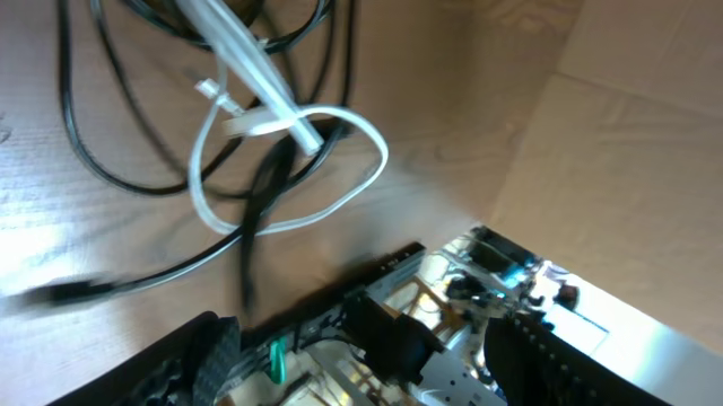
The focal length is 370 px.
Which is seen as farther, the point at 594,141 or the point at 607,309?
the point at 607,309

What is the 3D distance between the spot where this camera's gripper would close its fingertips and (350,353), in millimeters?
479

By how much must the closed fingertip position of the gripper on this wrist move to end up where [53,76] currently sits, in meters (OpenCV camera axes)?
(-0.166, -0.102, 0.100)

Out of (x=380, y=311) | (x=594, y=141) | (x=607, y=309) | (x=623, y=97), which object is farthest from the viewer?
(x=607, y=309)

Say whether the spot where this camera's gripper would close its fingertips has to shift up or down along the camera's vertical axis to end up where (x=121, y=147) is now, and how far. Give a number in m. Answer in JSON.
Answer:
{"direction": "up", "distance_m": 0.071}

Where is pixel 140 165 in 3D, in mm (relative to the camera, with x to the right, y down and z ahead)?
(-154, -27, 251)

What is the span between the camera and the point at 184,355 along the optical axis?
0.246 ft

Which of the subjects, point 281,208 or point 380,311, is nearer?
point 281,208

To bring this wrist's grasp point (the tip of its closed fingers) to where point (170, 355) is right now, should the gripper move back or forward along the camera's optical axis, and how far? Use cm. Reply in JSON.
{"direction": "back", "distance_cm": 2.5}

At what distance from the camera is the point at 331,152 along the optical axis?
1.284 feet

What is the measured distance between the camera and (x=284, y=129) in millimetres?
327

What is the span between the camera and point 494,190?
890 mm

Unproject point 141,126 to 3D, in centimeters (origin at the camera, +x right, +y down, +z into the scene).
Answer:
(-14.6, -5.1, 23.9)

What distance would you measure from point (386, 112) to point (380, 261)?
0.896ft

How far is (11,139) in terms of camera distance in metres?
0.195

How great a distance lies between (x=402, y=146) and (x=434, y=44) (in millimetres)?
129

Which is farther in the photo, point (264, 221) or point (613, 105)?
point (613, 105)

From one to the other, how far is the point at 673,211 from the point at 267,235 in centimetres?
75.9

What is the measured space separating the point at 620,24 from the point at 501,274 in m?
2.878

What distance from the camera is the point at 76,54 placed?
197mm

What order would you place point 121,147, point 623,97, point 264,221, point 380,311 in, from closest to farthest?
1. point 121,147
2. point 264,221
3. point 380,311
4. point 623,97

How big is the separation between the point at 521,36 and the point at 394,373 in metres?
0.547

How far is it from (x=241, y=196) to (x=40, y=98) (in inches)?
6.19

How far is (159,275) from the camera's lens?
0.306 m

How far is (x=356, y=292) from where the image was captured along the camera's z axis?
542mm

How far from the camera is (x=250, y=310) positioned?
1.375 feet

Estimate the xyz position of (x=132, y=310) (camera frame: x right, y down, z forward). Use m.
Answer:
(-0.193, 0.089, 0.303)
